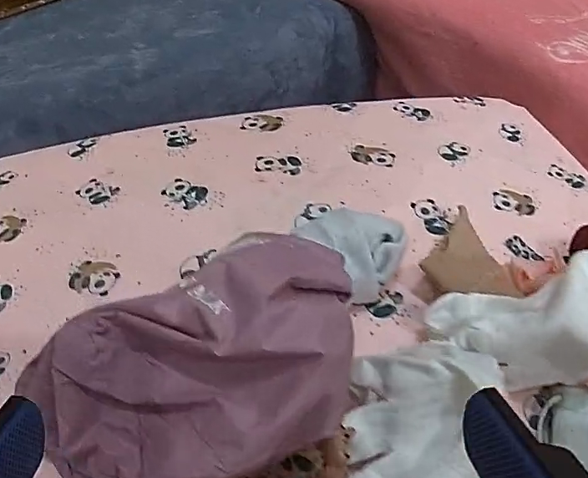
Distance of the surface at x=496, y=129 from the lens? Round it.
Around 0.44m

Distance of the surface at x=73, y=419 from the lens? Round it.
Around 0.18m

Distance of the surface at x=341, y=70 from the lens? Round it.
Around 0.71m

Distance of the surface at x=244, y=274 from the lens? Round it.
Around 0.18m

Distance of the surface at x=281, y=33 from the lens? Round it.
Around 0.64m

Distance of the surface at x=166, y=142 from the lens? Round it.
Around 0.41m

